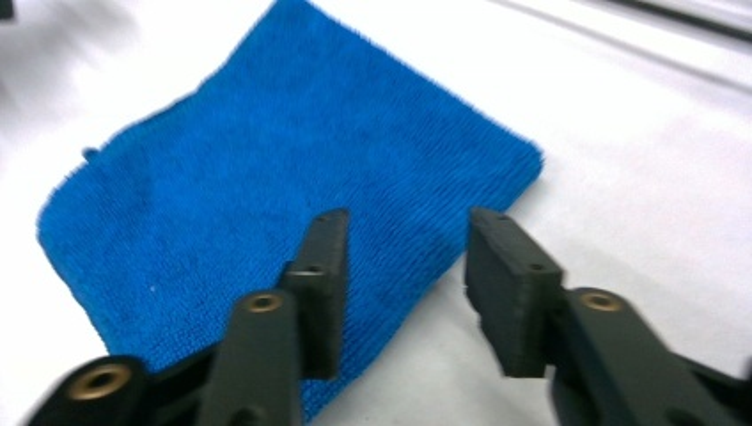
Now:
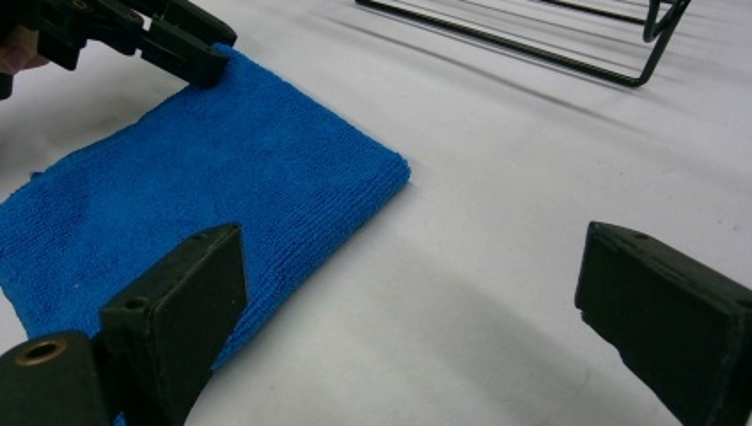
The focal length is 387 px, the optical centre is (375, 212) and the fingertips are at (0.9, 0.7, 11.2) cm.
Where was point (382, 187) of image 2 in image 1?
[517, 184]
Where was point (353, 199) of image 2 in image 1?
[487, 199]
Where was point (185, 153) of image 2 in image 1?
[260, 131]
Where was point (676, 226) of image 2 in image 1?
out of view
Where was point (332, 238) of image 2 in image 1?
[463, 247]
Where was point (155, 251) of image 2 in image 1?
[240, 251]
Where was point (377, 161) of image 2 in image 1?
[509, 152]
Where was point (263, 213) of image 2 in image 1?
[375, 212]
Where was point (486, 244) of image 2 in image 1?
[645, 257]
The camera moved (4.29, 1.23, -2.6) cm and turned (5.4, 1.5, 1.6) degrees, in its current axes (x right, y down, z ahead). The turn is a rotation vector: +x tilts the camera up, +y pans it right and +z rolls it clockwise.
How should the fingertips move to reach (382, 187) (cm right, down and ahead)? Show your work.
In image 1: (517, 184)
Lens distortion: small
With the camera's turn undone = (517, 184) rotated by (-5.4, -1.5, -1.6) degrees = (505, 217)
Disparity in x = 505 - 382 = 123 px
Pixels from centre = 505 - 375 = 130 px
Depth = (focal length * move right - pixels from centre * move ahead) / disparity = (387 * 4.29 - 130 * (-2.6)) / 123 = (1660.23 - (-338)) / 123 = 1998.23 / 123 = 16.2 cm
Right of the camera = (x - centre x) * depth / focal length = (382 - 375) * 16.2 / 387 = 0.3 cm
Down from the camera = (y - centre y) * depth / focal length = (187 - 212) * 16.2 / 387 = -1.0 cm
From the fingertips = (right, down, depth) - fingertips = (0.3, -1.0, 16.2) - (0.9, 0.7, 11.2) = (-0.6, -1.7, 5.0) cm
If I closed now, would that point be between the fingertips? no
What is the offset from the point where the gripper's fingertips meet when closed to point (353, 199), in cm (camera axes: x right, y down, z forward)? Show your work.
In image 1: (487, 199)
Lens distortion: small
With the camera's turn undone = (487, 199) rotated by (-5.4, -1.5, -1.6) degrees = (476, 233)
Disparity in x = 476 - 353 = 123 px
Pixels from centre = 476 - 375 = 101 px
Depth = (focal length * move right - pixels from centre * move ahead) / disparity = (387 * 4.29 - 101 * (-2.6)) / 123 = (1660.23 - (-262.6)) / 123 = 1922.83 / 123 = 15.6 cm
Right of the camera = (x - centre x) * depth / focal length = (353 - 375) * 15.6 / 387 = -0.9 cm
Down from the camera = (y - centre y) * depth / focal length = (199 - 212) * 15.6 / 387 = -0.5 cm
From the fingertips = (right, down, depth) - fingertips = (-0.9, -0.5, 15.6) - (0.9, 0.7, 11.2) = (-1.8, -1.2, 4.4) cm
If I closed now, would that point be between the fingertips? no
